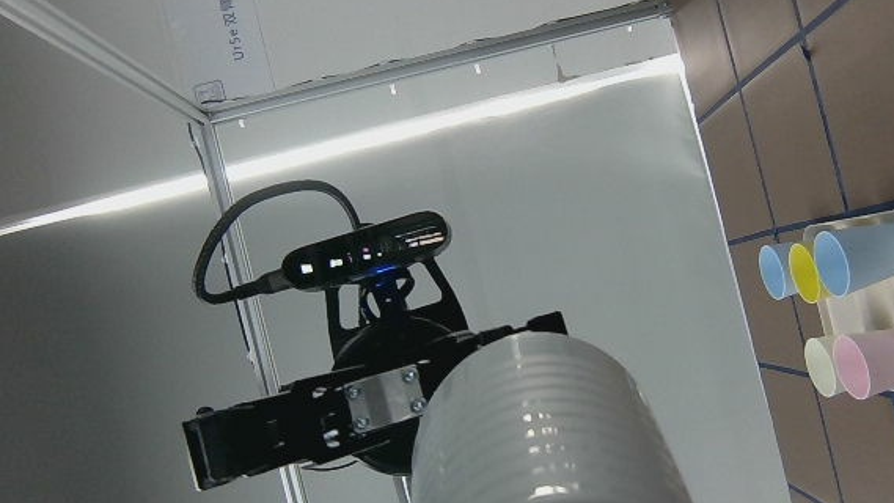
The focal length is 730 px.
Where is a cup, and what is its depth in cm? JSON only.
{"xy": [874, 362], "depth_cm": 80.8}
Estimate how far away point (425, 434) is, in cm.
18.3
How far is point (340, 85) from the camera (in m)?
1.437
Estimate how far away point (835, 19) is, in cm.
85.2
